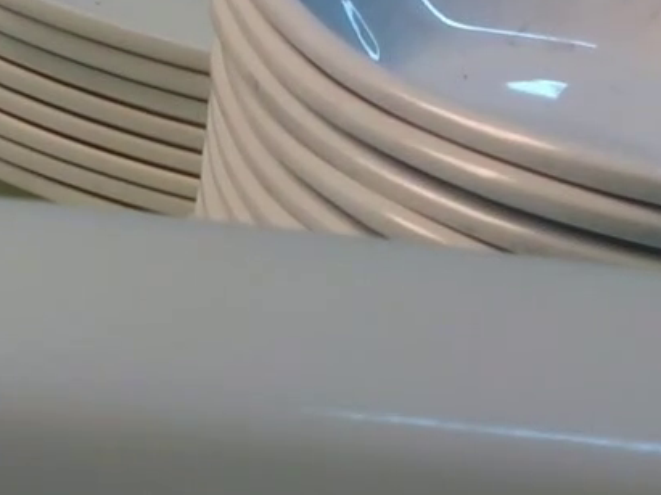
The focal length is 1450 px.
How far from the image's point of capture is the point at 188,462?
11.7 centimetres

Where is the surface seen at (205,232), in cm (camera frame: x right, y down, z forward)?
(-1.2, -0.1, 13.6)

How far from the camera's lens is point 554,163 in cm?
19.8

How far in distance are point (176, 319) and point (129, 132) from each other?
8.79 inches

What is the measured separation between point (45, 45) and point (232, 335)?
0.730 feet

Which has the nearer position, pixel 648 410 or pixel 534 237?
pixel 648 410

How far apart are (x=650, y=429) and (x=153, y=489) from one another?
0.041 meters

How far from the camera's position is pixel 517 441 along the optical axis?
0.122 m

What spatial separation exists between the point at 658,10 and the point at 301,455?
20.5 cm

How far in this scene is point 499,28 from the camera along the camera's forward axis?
0.996ft

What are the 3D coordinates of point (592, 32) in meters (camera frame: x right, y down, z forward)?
(0.051, -0.043, 0.305)

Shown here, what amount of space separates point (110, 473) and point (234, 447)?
10 mm

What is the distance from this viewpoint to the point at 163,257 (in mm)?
131

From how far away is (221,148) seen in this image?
0.234 meters

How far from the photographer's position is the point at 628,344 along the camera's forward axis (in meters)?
0.134

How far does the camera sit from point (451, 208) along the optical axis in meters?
0.206

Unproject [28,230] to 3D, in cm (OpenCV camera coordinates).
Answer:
(-2.7, -0.2, 13.0)

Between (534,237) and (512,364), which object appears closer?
(512,364)

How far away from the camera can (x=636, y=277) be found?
0.142m
